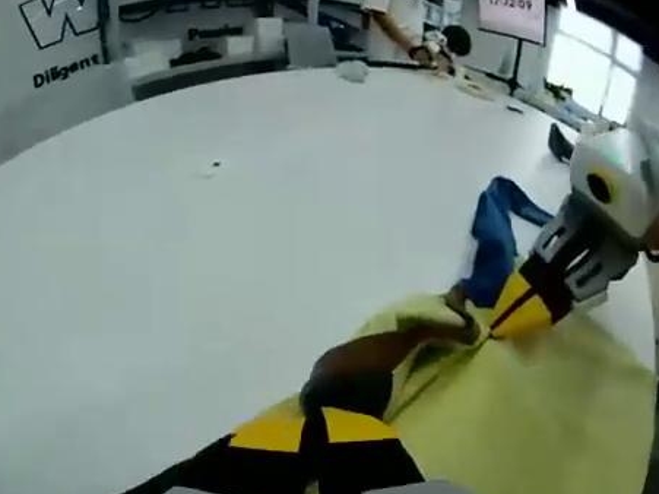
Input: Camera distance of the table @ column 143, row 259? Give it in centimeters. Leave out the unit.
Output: 23.4
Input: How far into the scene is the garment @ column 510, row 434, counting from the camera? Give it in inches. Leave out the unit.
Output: 5.8
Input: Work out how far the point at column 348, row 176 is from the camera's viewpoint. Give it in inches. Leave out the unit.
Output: 14.5
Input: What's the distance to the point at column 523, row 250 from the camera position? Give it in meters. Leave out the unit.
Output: 0.300
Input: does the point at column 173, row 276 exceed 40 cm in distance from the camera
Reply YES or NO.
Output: NO
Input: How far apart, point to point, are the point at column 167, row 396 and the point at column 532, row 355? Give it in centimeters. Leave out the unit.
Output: 26.1
